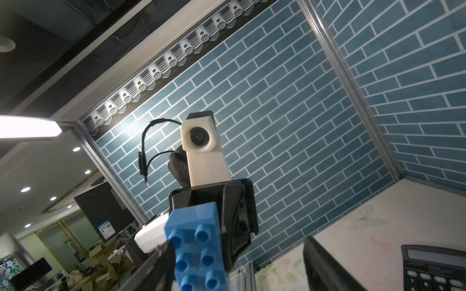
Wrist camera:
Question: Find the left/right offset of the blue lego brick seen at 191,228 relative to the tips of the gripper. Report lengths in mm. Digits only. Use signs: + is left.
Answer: 27

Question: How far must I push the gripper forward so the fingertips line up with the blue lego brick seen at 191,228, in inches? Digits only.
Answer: 0.2

